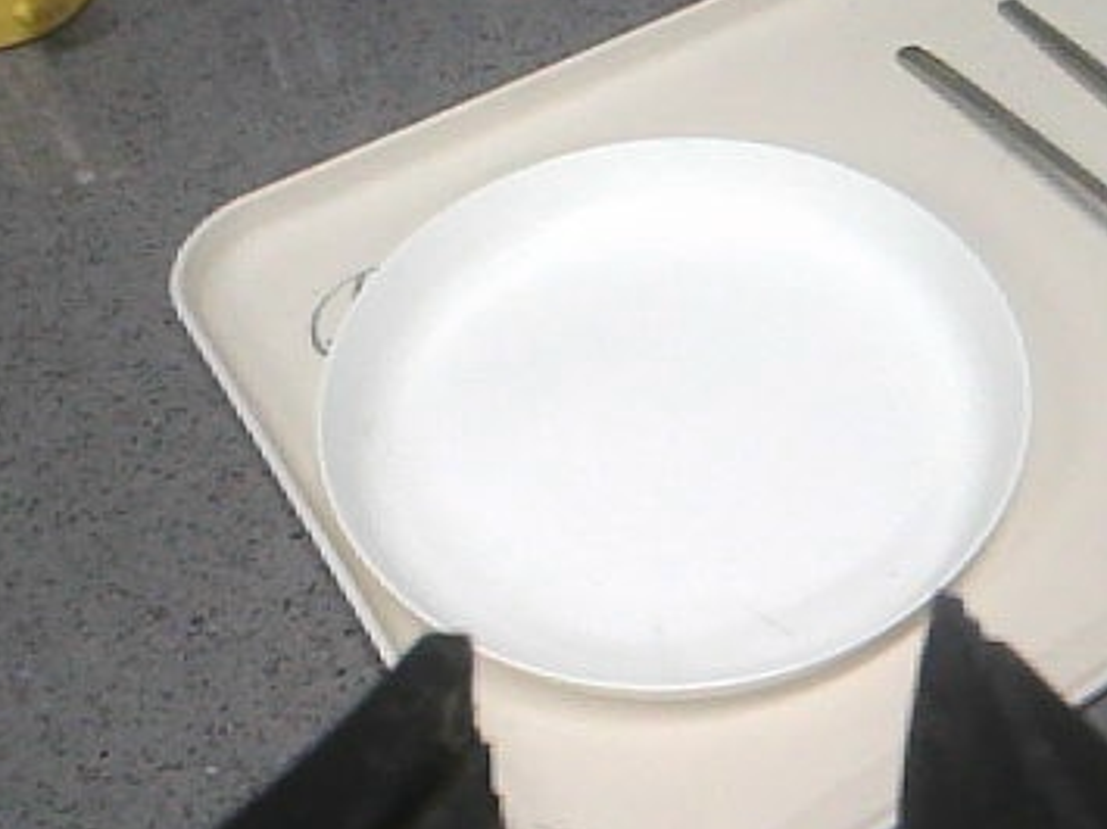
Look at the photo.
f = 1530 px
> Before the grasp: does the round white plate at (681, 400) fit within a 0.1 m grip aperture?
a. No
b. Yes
a.
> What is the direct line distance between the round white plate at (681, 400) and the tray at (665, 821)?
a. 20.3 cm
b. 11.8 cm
b.
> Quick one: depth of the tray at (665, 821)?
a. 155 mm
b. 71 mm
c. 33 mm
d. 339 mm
d.
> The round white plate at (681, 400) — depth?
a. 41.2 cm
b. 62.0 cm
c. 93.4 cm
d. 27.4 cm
a.
